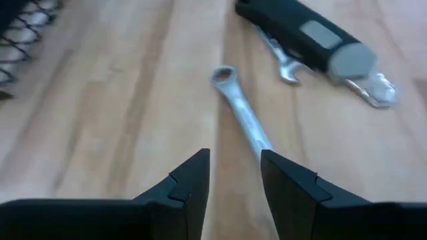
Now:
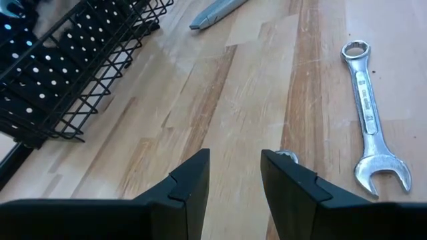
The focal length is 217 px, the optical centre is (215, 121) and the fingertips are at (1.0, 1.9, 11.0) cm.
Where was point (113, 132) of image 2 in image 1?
[51, 82]
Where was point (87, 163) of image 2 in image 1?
[21, 120]
